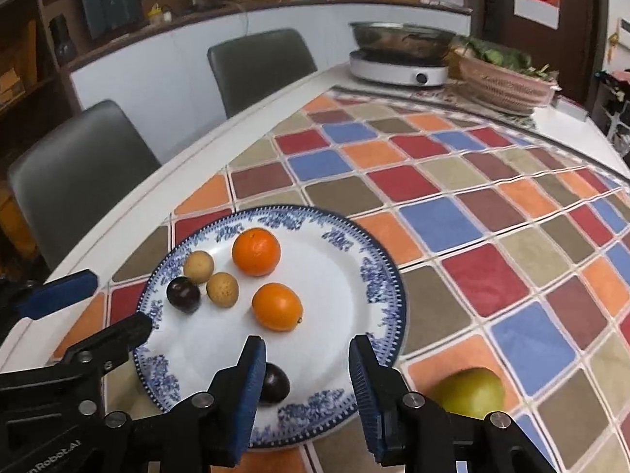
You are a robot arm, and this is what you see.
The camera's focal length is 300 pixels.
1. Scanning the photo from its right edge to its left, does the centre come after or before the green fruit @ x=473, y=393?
After.
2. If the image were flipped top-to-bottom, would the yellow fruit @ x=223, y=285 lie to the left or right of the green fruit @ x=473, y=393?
Left.
